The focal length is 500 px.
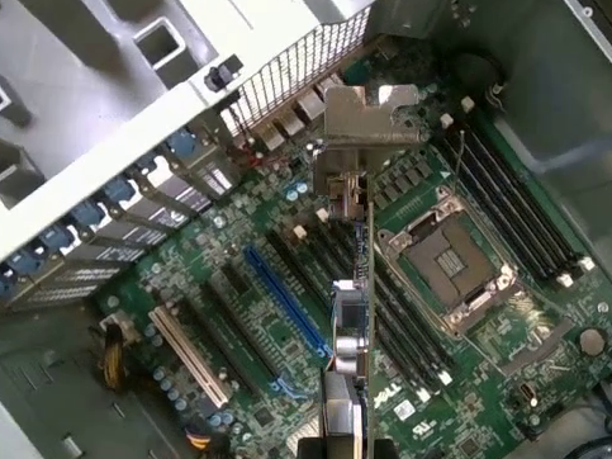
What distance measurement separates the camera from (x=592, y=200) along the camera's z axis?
34.0 centimetres

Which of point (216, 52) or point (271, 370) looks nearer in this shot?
point (271, 370)

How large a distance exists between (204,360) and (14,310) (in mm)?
138

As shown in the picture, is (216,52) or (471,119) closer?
(471,119)

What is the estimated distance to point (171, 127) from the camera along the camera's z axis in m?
0.230

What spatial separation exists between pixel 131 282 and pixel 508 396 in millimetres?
297

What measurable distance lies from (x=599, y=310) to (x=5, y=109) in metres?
0.473

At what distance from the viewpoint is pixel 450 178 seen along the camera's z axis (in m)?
0.382

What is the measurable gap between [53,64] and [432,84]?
29.8cm

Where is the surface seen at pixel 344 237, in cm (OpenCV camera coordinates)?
(2.9, 0.7, 37.7)

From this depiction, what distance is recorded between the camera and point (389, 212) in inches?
14.96

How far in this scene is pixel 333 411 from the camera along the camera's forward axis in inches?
5.02

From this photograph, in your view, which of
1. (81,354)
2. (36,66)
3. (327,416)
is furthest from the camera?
(36,66)

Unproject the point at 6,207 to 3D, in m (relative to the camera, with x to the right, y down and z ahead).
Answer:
(-0.239, -0.018, 0.398)

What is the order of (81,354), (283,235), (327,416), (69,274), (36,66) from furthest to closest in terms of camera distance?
(36,66) > (283,235) > (81,354) > (69,274) > (327,416)

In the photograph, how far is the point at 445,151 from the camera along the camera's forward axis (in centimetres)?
38.3

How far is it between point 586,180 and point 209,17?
1.020ft

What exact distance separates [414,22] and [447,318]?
0.675 feet

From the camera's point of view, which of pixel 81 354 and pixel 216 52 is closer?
pixel 81 354

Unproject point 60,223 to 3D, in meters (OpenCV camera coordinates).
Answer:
(-0.127, -0.003, 0.258)

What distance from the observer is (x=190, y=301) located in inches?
14.59

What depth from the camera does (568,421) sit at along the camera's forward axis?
14.52 inches

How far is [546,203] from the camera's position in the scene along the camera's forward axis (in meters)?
0.380
